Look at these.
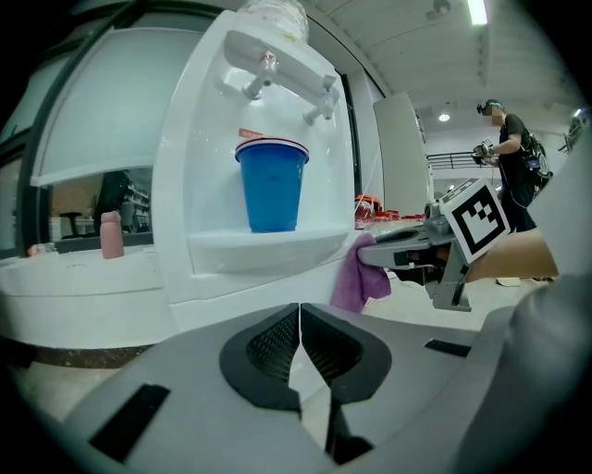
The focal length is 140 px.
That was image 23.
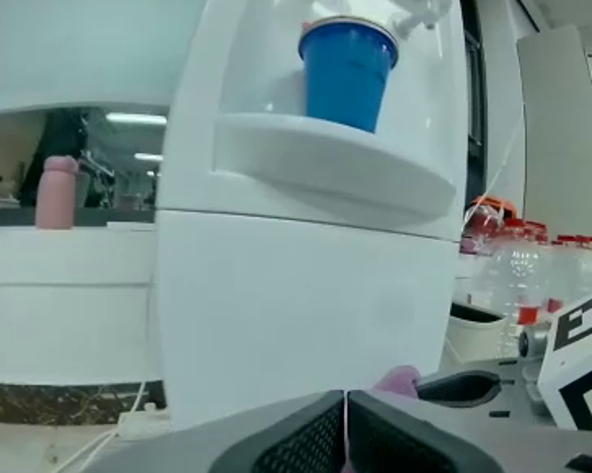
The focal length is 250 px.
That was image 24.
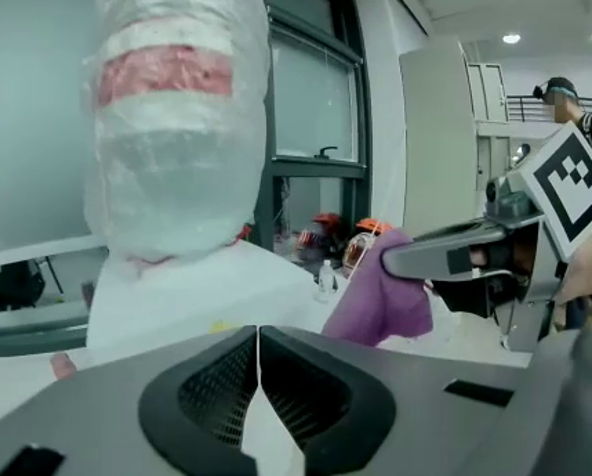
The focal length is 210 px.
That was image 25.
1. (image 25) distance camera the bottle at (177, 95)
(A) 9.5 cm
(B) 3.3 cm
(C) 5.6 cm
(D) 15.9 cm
(D) 15.9 cm
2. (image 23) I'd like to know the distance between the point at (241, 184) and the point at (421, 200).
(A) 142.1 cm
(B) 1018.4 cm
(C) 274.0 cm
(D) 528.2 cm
(A) 142.1 cm
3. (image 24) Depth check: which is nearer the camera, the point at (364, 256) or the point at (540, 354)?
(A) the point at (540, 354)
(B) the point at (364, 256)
(A) the point at (540, 354)
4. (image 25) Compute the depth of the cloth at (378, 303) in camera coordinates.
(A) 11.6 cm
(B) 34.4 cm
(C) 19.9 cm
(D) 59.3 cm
(C) 19.9 cm
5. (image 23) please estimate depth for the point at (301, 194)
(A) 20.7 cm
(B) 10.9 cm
(A) 20.7 cm
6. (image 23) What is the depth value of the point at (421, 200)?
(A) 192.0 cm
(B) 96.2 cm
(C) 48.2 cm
(B) 96.2 cm
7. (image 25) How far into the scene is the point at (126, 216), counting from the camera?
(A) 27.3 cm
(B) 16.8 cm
(B) 16.8 cm
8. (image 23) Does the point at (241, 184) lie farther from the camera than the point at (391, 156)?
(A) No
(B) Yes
(A) No
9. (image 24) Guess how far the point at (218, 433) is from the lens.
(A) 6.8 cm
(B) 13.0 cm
(A) 6.8 cm
